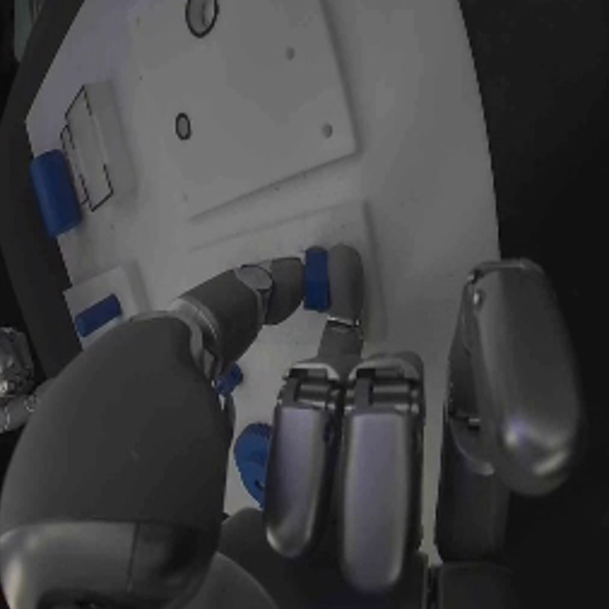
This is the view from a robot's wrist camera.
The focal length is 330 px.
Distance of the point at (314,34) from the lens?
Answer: About 116 mm.
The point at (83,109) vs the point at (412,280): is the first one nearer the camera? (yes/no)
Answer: No.
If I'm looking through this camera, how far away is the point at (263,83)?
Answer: About 132 mm.
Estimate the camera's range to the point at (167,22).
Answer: About 141 mm.
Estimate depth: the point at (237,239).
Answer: About 167 mm.
